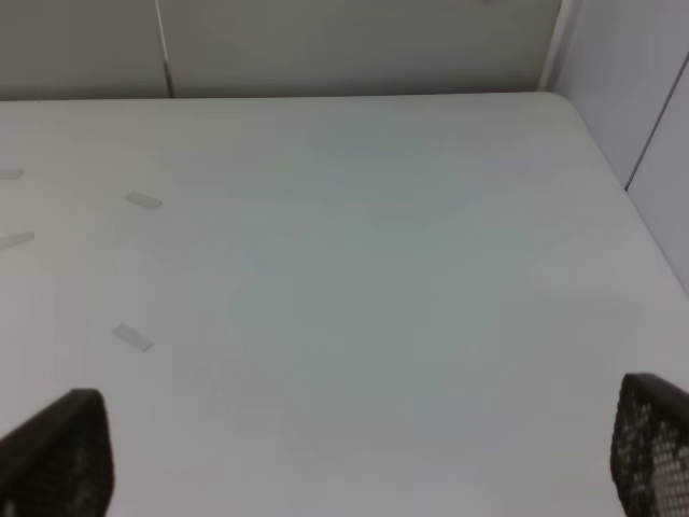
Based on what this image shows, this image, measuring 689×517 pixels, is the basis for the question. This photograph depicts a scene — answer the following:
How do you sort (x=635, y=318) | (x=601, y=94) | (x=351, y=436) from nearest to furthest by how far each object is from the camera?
(x=351, y=436)
(x=635, y=318)
(x=601, y=94)

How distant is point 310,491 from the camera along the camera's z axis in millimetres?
387

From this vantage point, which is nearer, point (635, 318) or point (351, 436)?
point (351, 436)

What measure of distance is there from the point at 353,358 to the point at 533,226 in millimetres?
209

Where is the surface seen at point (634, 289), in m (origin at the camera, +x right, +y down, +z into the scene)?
(0.222, 0.022, 0.512)

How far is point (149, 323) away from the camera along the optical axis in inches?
18.28

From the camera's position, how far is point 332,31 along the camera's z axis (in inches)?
26.18

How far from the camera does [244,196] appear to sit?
0.565 m

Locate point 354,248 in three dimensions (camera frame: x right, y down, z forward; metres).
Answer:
(0.006, -0.010, 0.530)

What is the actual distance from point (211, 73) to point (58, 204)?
22.9 centimetres

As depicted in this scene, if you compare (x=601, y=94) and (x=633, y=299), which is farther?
(x=601, y=94)

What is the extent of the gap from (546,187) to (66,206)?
41.3cm

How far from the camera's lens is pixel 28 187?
21.85 inches

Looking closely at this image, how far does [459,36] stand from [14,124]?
44.2cm

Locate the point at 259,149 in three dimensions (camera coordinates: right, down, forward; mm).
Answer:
(-81, -104, 612)

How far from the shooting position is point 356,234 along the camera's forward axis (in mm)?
541

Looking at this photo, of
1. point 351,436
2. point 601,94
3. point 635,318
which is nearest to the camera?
point 351,436

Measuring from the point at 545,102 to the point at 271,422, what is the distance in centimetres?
46.1

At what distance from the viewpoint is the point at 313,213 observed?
1.822ft

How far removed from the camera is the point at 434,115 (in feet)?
2.186

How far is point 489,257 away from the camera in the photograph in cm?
52.9

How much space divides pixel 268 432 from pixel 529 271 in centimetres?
24.2

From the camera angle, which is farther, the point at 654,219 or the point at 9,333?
the point at 654,219
